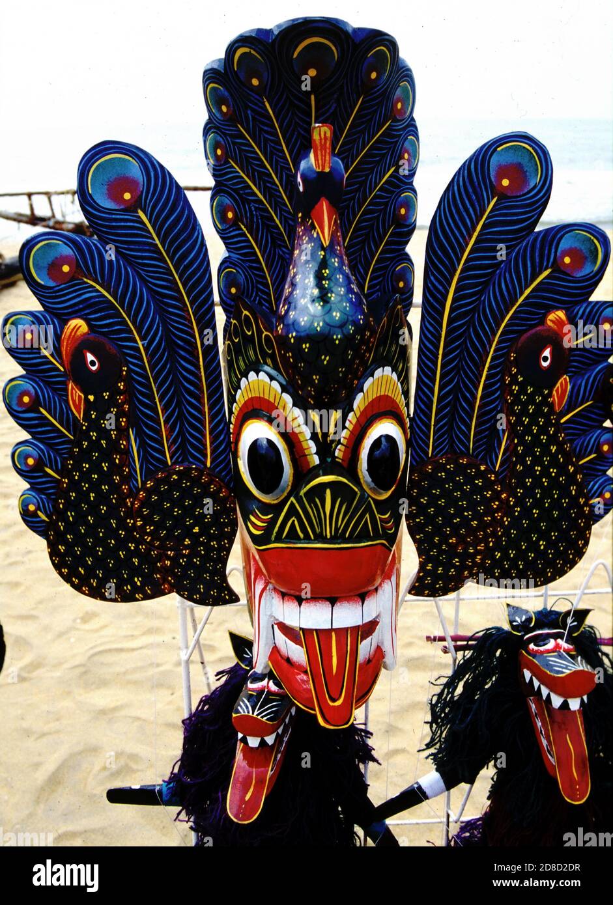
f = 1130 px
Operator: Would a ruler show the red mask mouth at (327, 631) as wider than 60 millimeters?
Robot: yes
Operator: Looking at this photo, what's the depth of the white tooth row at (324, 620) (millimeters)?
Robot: 939 millimeters
